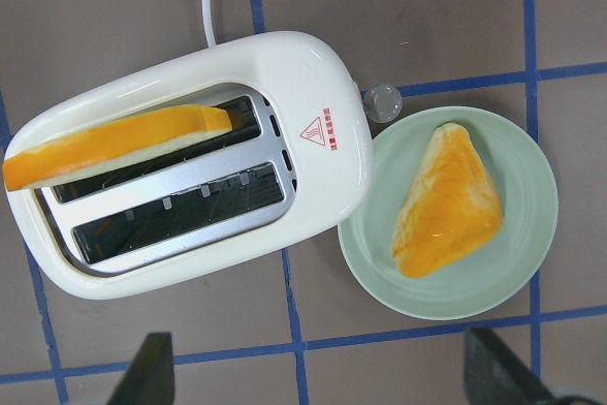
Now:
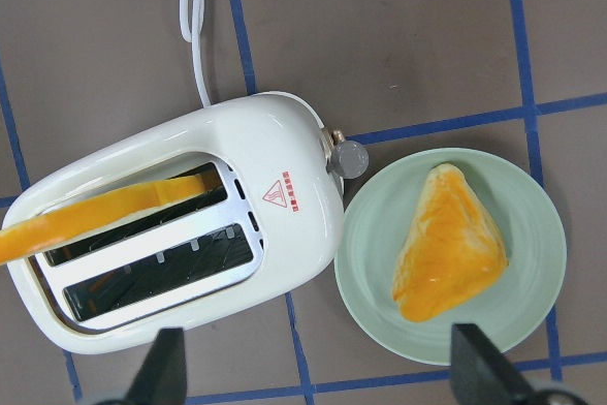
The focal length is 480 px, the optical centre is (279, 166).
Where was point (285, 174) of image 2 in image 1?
[326, 110]
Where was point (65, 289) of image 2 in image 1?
[74, 229]
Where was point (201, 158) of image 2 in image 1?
[235, 91]
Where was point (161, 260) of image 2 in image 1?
[168, 207]
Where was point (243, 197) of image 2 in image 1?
[277, 134]
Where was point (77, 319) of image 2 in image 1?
[86, 262]
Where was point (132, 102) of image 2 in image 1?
[130, 43]
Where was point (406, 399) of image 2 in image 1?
[394, 355]
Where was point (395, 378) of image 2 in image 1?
[385, 335]
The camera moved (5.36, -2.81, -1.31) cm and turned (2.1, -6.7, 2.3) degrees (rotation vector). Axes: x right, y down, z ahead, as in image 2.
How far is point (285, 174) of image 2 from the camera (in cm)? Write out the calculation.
Same point in image 1: (326, 110)
Lens distortion: small
With the camera's turn undone = (326, 110) rotated by (-2.1, 6.7, -2.3) degrees = (381, 124)
Shift in x = 381 − 285 = 96 px
Pixels from centre = 381 − 279 = 102 px
Depth = (focal length × move right − pixels from centre × move ahead) ÷ shift = (480 × 5.36 − 102 × (-1.31)) ÷ 96 = (2572.8 − (-133.62)) ÷ 96 = 2706.42 ÷ 96 = 28.2 cm
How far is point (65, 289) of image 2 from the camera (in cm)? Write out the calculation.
Same point in image 1: (74, 229)
Lens distortion: small
With the camera's turn undone = (74, 229) rotated by (-2.1, 6.7, -2.3) degrees = (139, 251)
Shift in x = 139 − 65 = 74 px
Pixels from centre = 139 − 279 = -140 px
Depth = (focal length × move right − pixels from centre × move ahead) ÷ shift = (480 × 5.36 − (-140) × (-1.31)) ÷ 74 = (2572.8 − 183.4) ÷ 74 = 2389.4 ÷ 74 = 32.3 cm
